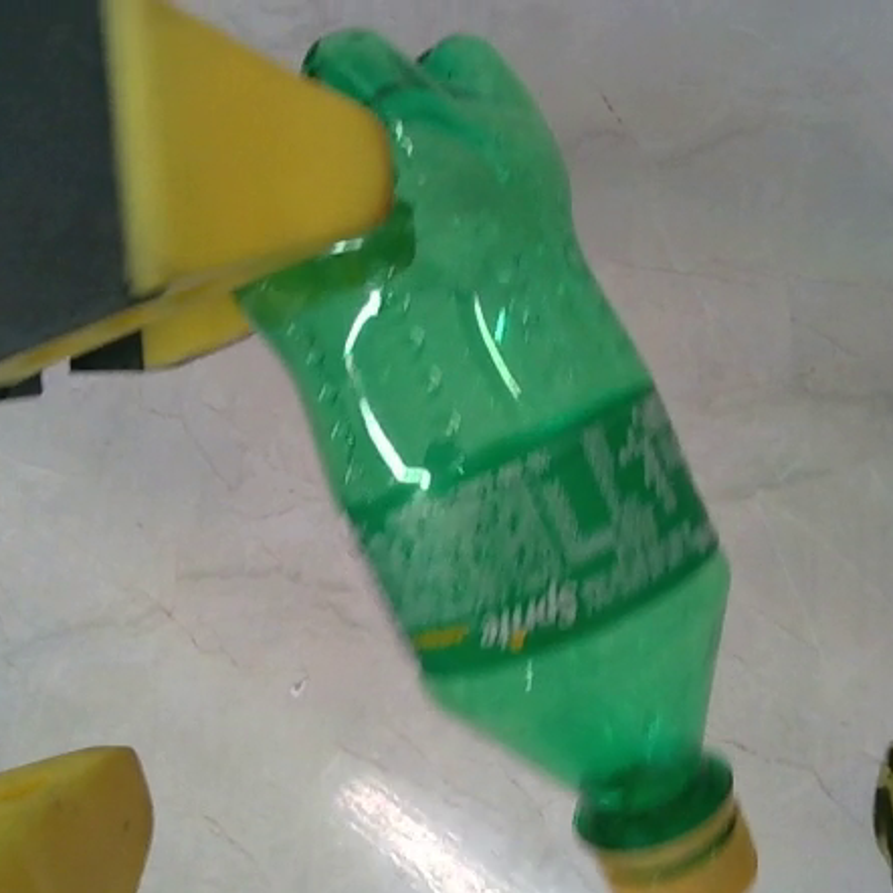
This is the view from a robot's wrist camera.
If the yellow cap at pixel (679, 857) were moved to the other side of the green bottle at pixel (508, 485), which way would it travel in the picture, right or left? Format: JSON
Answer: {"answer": "left"}
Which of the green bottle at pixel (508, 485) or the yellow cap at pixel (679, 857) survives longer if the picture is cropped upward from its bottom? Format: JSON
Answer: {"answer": "the green bottle"}
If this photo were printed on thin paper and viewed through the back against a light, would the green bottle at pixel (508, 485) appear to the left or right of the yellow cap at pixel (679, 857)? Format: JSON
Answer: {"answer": "right"}
